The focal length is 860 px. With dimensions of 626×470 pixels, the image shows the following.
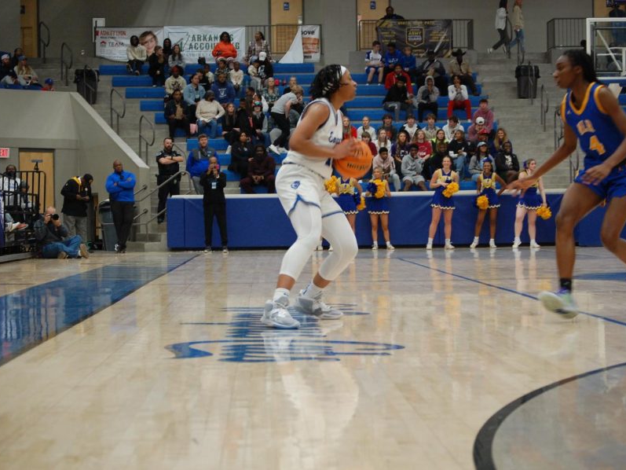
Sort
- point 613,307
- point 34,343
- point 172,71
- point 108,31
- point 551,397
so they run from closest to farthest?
point 551,397
point 34,343
point 613,307
point 172,71
point 108,31

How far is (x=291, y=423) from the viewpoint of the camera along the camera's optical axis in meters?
3.08

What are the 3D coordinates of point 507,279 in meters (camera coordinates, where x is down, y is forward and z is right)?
(0.47, 9.09, 2.06)

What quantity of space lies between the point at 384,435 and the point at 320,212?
304cm

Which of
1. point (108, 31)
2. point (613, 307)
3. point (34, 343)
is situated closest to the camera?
point (34, 343)

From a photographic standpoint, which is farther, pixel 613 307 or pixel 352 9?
pixel 352 9

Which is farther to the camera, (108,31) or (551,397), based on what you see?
(108,31)

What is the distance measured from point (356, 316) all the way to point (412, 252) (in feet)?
32.5

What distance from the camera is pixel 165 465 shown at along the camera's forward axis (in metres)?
2.60

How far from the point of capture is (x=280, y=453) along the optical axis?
2717mm

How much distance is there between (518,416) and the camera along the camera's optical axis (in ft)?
10.1

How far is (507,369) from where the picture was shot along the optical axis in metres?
3.98

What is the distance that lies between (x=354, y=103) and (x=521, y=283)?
49.4 feet

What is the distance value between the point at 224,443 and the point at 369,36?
25707mm

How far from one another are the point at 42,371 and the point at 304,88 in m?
20.0

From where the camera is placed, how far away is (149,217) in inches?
774

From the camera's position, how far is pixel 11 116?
71.2 feet

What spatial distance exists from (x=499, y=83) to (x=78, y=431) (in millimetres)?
23244

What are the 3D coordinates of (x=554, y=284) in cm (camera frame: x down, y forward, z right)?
(48, 844, 238)

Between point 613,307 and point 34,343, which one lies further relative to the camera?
point 613,307

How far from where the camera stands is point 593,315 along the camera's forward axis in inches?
232

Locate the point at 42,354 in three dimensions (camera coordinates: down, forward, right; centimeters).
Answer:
(65, 470, -147)

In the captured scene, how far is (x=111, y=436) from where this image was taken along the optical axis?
9.60ft
